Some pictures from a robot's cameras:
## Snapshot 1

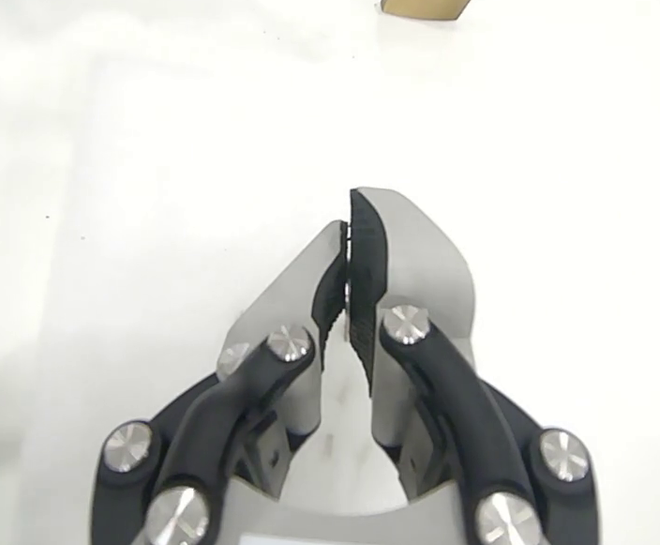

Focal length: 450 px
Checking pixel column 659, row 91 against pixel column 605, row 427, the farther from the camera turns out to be pixel column 659, row 91.
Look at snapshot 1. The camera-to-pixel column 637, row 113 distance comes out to 25.4 centimetres.
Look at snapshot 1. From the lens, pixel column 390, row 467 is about 17.8 centimetres away.
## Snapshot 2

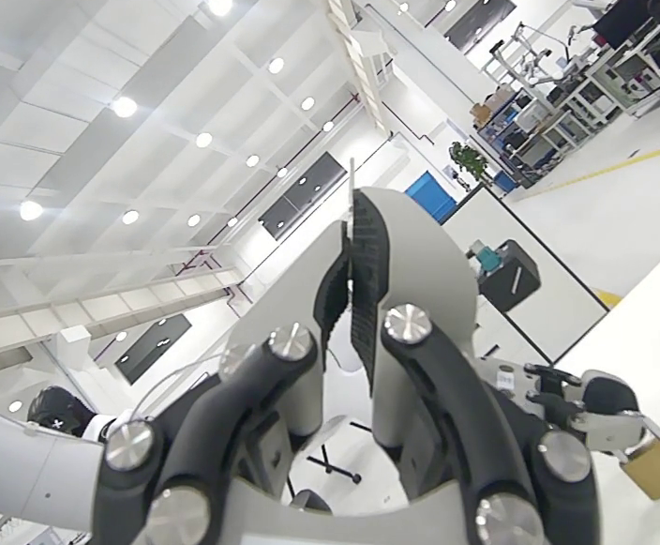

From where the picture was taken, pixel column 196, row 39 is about 386.5 centimetres away.
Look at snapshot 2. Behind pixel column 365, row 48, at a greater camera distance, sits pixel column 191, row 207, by 110.4 centimetres.
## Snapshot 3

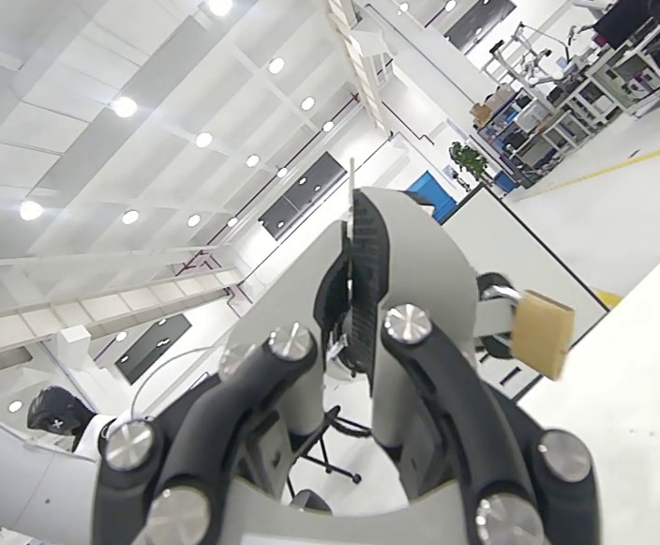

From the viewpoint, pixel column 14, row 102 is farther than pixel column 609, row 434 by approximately 253.3 centimetres.
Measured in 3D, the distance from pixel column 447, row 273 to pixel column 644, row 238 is 306.4 centimetres.
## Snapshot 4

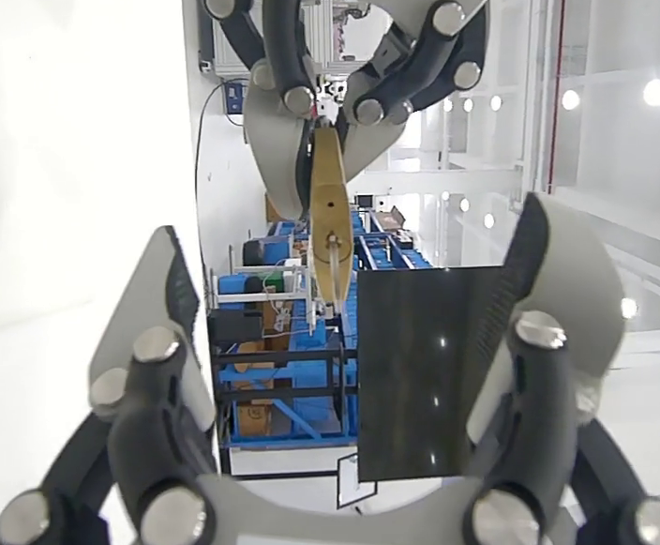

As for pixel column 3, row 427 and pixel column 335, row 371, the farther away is pixel column 335, row 371.
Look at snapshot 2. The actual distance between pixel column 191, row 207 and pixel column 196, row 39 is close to 253.4 centimetres.
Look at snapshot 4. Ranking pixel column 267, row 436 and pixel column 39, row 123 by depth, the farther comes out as pixel column 267, row 436.
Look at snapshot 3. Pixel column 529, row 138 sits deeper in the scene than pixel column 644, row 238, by 336.3 centimetres.
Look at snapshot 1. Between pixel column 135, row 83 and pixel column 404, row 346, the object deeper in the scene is pixel column 135, row 83.
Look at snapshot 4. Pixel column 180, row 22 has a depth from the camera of 48.5 centimetres.
